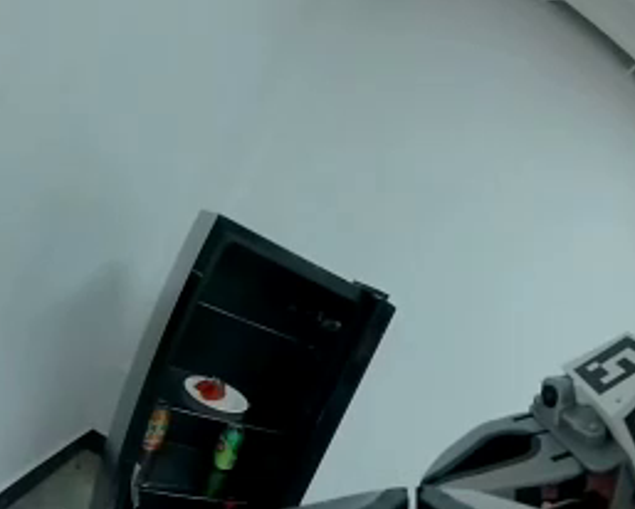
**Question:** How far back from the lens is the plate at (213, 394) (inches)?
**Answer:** That's 31.9 in.

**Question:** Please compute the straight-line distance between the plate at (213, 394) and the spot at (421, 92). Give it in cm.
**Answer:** About 130.5 cm.

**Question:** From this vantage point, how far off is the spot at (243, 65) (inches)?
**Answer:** 52.7 in, roughly.

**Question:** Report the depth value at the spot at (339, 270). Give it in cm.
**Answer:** Roughly 140.1 cm.

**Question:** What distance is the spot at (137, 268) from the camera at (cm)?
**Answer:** The camera is 131.5 cm from the spot at (137, 268).

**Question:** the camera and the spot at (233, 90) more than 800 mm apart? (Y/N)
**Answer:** Y

